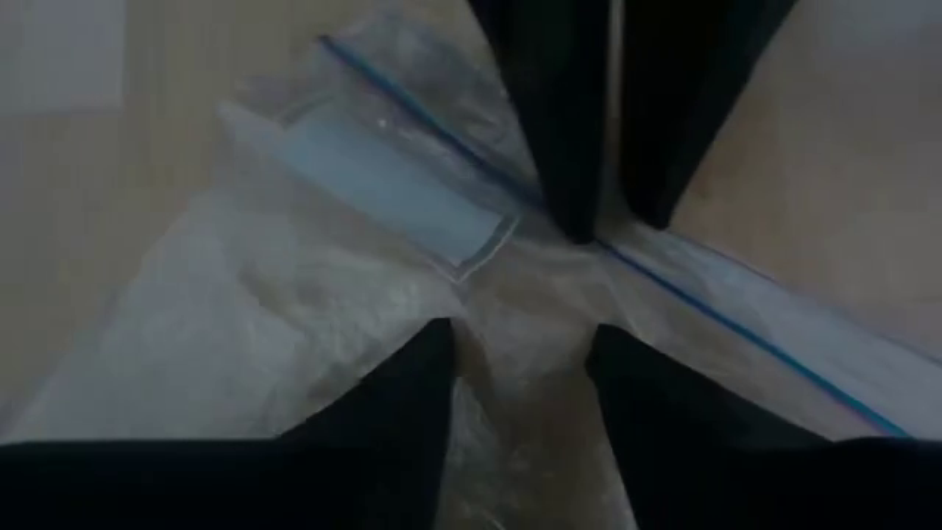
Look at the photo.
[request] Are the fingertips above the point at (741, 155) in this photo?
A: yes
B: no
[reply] B
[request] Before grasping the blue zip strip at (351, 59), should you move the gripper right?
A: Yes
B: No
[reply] B
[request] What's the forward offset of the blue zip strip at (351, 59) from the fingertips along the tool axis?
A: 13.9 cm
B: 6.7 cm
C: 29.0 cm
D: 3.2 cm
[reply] D
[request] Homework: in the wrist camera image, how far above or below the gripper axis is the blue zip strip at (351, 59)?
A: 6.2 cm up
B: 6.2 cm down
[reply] A
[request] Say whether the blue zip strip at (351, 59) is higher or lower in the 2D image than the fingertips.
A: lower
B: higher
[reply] B
